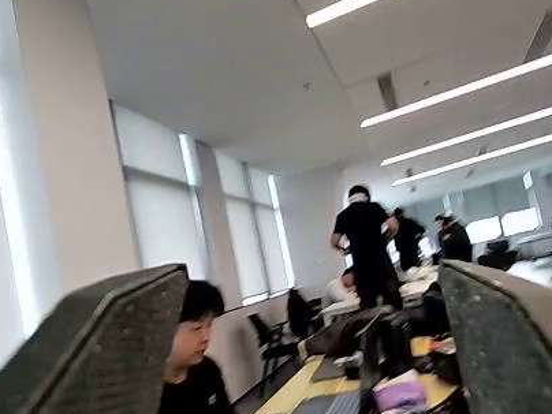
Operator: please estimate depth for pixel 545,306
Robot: It's roughly 6.1 centimeters from the lens.
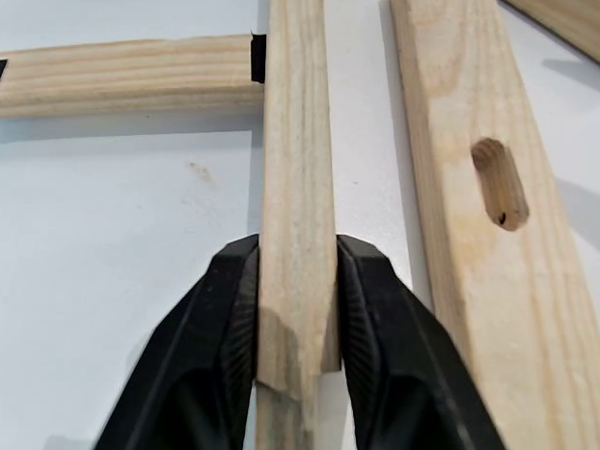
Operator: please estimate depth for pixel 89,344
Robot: It's roughly 10.4 centimeters from the lens.
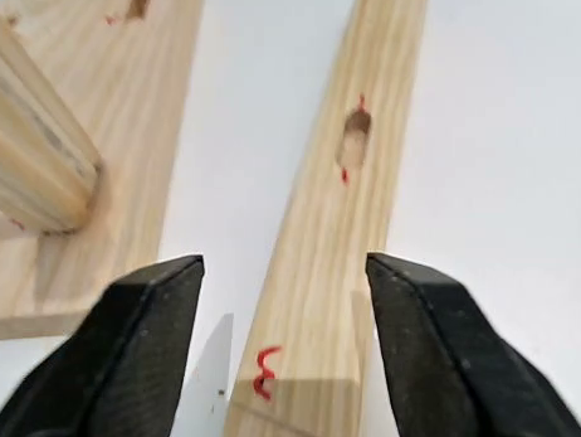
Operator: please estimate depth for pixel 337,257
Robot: It's roughly 12.8 centimeters from the lens.
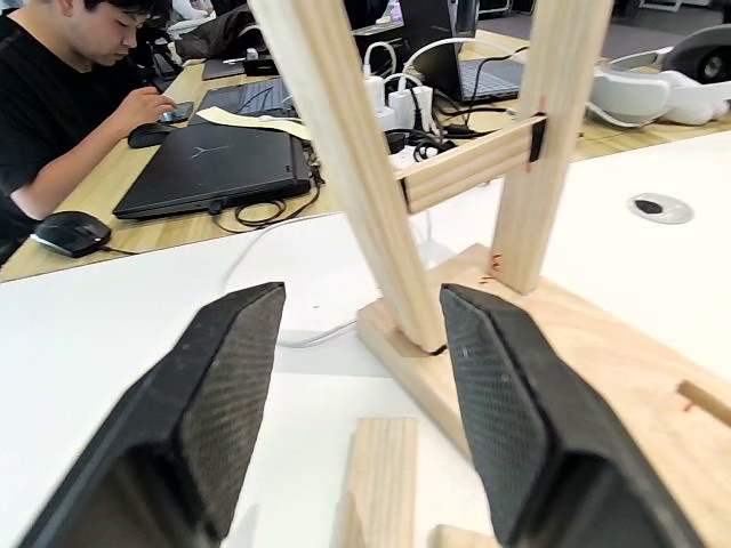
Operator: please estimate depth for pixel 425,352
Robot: It's roughly 21.0 centimeters from the lens.
